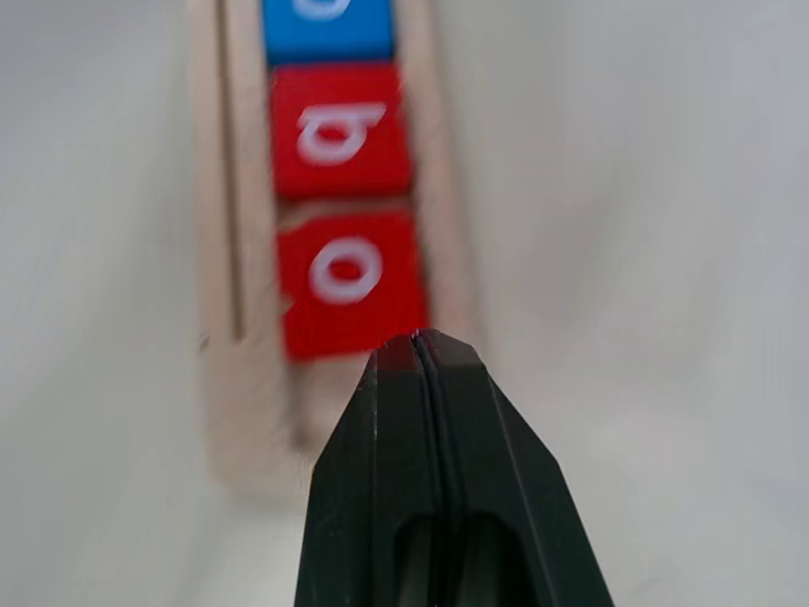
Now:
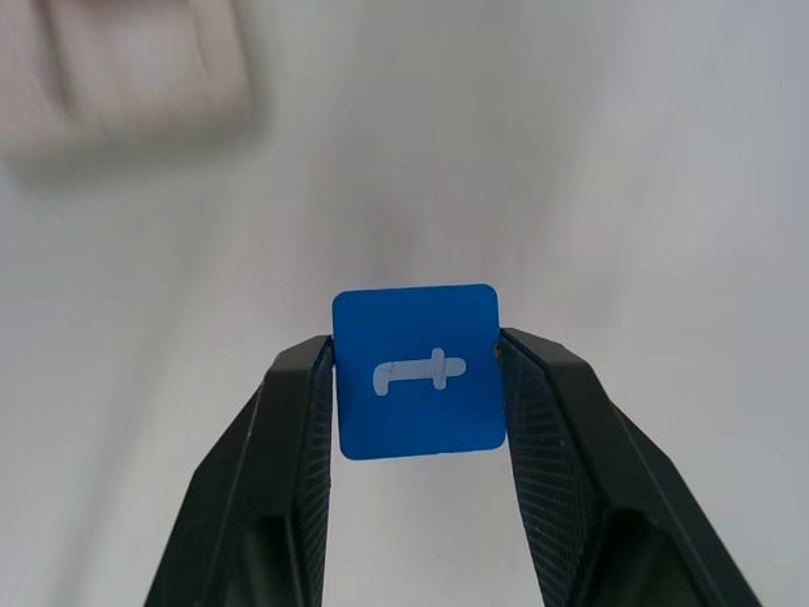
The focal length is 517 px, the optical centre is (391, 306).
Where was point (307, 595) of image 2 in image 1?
on the gripper
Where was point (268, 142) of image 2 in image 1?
hidden
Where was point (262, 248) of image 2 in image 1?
hidden
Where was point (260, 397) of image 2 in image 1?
on the gripper
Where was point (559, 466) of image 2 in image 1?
on the gripper
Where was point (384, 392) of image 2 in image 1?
out of view
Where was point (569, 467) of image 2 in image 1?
on the gripper
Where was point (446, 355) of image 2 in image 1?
out of view
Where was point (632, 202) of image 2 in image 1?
out of view
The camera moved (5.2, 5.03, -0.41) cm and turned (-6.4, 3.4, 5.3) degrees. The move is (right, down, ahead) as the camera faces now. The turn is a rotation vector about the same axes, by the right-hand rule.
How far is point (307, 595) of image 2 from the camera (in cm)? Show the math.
Same point in image 1: it moves with the camera, so can't triangulate
Depth ≈ 6.8 cm
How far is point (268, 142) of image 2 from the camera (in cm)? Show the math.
Same point in image 1: hidden, so can't triangulate
Depth ≈ 14.1 cm
